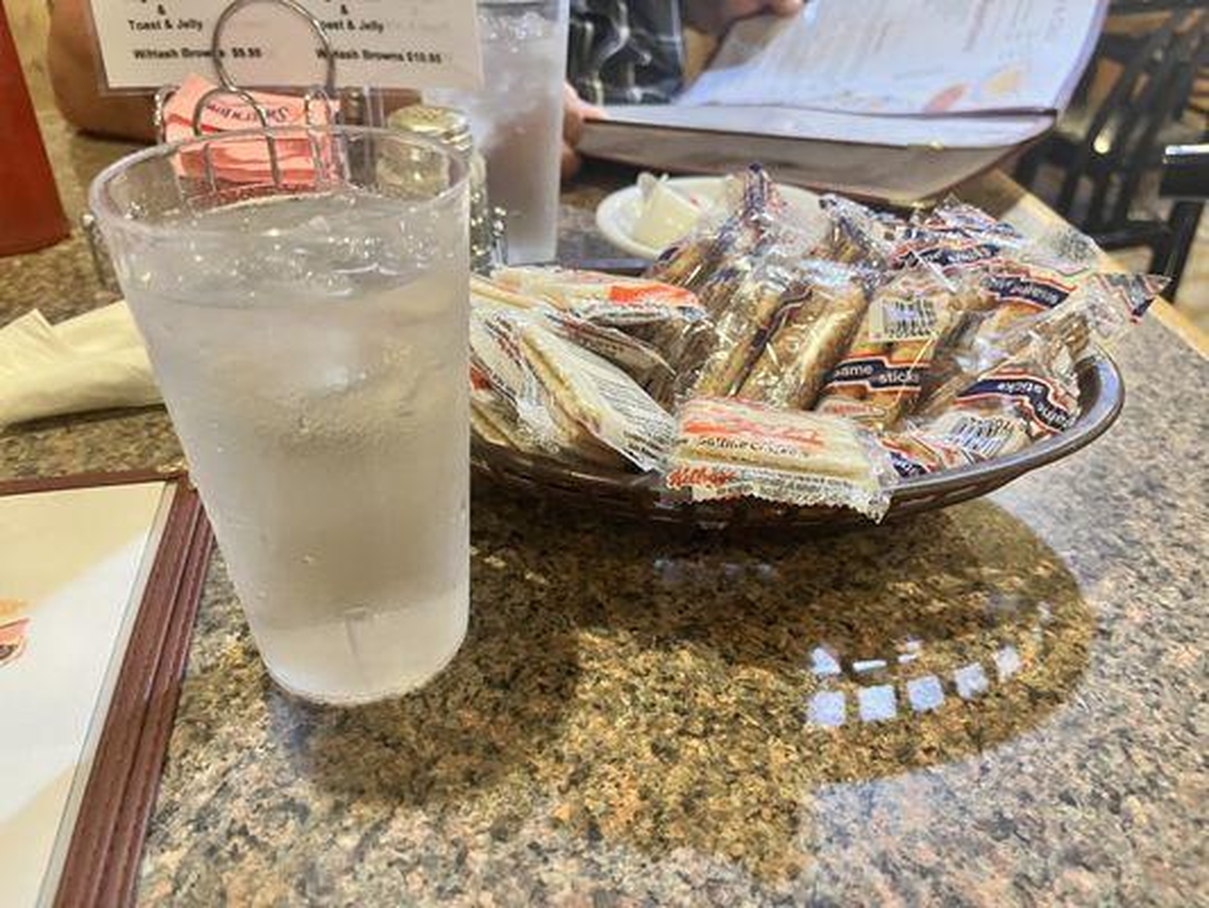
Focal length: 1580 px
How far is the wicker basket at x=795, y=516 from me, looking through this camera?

I'd say 46.6 cm.

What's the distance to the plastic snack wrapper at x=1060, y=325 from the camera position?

It's roughly 52.7 cm from the lens.

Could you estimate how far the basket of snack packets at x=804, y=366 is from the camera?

It's 51.5 cm away.

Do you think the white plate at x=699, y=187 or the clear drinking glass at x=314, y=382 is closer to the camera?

Going with the clear drinking glass.

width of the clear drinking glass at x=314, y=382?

Close to 7.7 cm.

